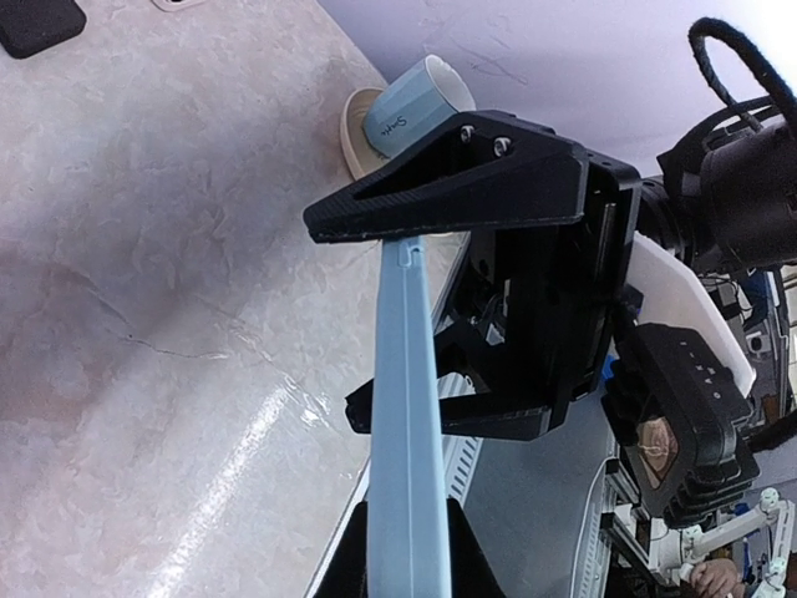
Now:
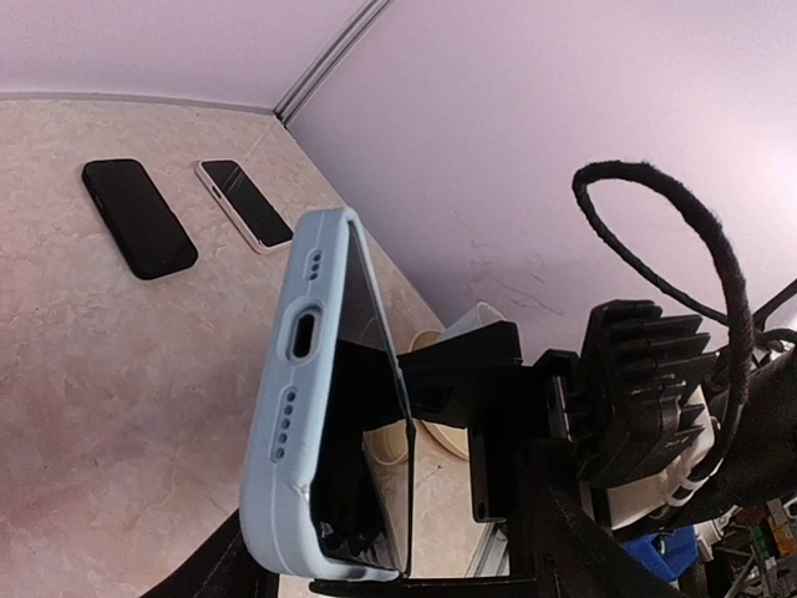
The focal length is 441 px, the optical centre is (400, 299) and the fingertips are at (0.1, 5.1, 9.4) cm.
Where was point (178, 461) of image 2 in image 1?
[57, 257]
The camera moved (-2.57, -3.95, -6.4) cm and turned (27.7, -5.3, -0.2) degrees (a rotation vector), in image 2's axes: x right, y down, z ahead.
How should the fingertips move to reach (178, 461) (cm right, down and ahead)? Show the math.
Match in image 1: (57, 257)
Lens distortion: too large to triangulate
Depth by eye ≈ 28.0 cm
Right of the camera ≈ -16.2 cm
Down from the camera ≈ 11.8 cm
Offset = (right, down, depth) - fingertips = (-16.2, 11.8, 28.0) - (0.1, 5.1, 9.4) = (-16.3, 6.7, 18.6) cm
Between the fingers? no
